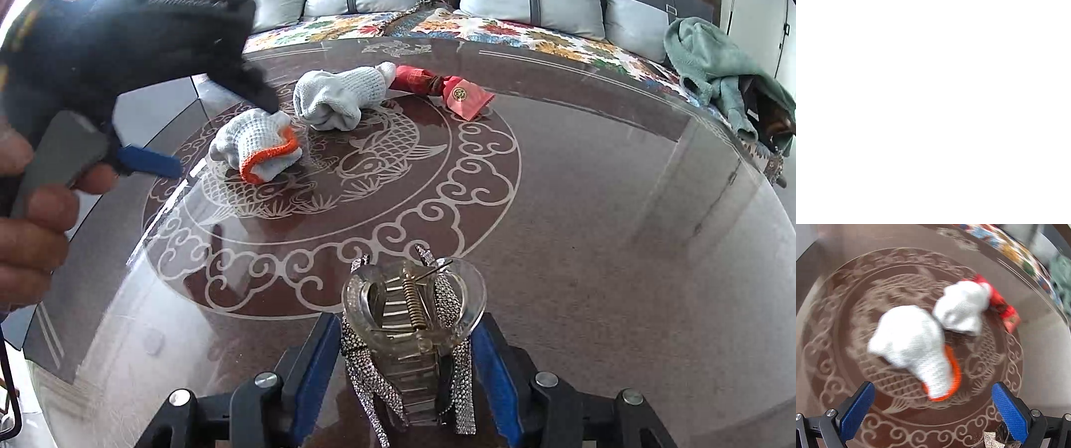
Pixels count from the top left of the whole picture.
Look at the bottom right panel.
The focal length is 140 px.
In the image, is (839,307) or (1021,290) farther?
(1021,290)

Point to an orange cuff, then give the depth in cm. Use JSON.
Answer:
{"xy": [956, 371], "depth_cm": 14.2}

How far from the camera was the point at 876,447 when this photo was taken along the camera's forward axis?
0.111 metres

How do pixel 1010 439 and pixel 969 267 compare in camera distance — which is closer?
pixel 1010 439

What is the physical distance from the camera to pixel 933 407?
15.0cm

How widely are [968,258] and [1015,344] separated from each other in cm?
20.7

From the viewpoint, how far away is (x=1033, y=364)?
0.779 ft

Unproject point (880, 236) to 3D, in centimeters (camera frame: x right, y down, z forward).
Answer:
(-10.4, -20.2, 21.2)

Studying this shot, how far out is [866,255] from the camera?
18.6 cm

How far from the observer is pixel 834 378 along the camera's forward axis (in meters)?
0.123

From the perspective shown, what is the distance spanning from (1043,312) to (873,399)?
0.469 m

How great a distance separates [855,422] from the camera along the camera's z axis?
6.7cm

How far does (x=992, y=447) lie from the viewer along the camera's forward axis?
0.150 metres

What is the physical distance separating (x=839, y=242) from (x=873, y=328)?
0.206m

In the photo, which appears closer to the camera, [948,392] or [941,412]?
[948,392]

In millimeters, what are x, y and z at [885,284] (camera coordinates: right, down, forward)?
(-67, -74, 181)

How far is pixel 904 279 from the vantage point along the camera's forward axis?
0.193 m
